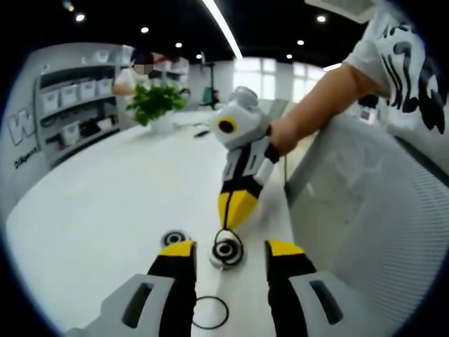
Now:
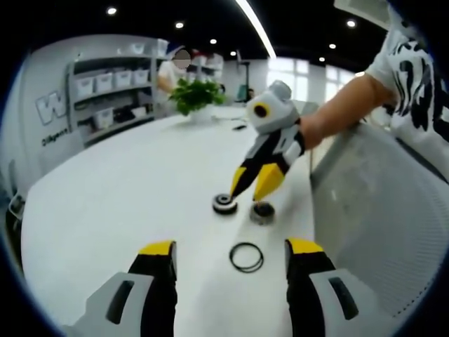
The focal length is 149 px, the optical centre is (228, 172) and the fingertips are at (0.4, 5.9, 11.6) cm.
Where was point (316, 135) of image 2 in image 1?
[290, 142]
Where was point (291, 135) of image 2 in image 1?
[262, 151]
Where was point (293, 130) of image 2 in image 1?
[264, 144]
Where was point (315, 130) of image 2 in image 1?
[288, 137]
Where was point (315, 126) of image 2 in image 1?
[288, 133]
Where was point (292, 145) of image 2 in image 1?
[264, 163]
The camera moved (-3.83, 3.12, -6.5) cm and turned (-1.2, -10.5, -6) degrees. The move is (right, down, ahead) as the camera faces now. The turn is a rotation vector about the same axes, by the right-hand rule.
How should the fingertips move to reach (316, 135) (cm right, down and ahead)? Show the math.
Same point in image 1: (290, 142)
Lens distortion: too large to triangulate
Depth ≈ 23.8 cm
Right of the camera ≈ 16.5 cm
Down from the camera ≈ -6.9 cm
Offset = (right, down, depth) − fingertips = (16.5, -6.9, 23.8) − (0.4, 5.9, 11.6) = (16.1, -12.8, 12.2) cm
Would closing now pinch that exact spot? no
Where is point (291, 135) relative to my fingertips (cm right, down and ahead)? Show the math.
Same point in image 1: (262, 151)
Lens distortion: too large to triangulate
Depth ≈ 19.8 cm
Right of the camera ≈ 9.1 cm
Down from the camera ≈ -5.3 cm
Offset = (right, down, depth) − fingertips = (9.1, -5.3, 19.8) − (0.4, 5.9, 11.6) = (8.7, -11.2, 8.2) cm
Would closing now pinch that exact spot? no
